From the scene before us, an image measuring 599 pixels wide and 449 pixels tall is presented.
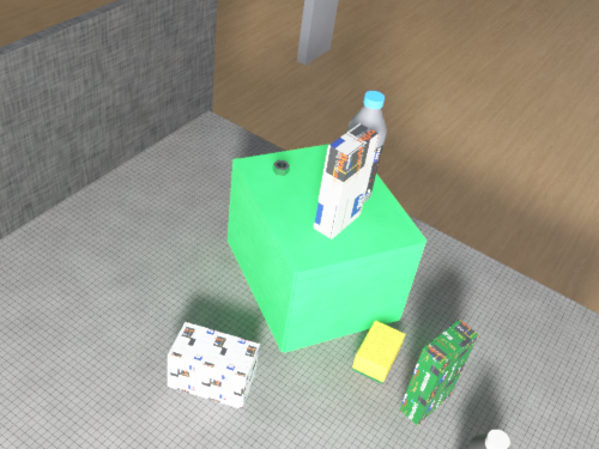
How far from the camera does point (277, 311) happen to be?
1.157 m

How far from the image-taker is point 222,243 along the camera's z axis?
1347 millimetres

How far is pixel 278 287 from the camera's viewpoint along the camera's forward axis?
3.702 feet

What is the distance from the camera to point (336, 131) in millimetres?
2736

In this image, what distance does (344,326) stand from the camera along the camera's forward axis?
47.18 inches

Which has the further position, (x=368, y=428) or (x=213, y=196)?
(x=213, y=196)

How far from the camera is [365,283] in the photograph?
3.729 ft

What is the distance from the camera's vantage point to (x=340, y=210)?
42.27 inches

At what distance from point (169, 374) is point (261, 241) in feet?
0.831

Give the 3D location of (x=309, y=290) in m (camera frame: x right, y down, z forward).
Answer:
(0.016, 0.101, 1.088)

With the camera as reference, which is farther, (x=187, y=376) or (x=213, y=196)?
(x=213, y=196)

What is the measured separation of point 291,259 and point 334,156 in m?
0.171

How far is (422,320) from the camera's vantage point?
1.265 m

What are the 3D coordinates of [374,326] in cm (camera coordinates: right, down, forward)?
(12.6, 17.1, 119.0)

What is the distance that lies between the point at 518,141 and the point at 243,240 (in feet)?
6.230

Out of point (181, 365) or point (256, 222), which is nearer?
point (181, 365)

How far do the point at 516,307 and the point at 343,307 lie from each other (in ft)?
1.220
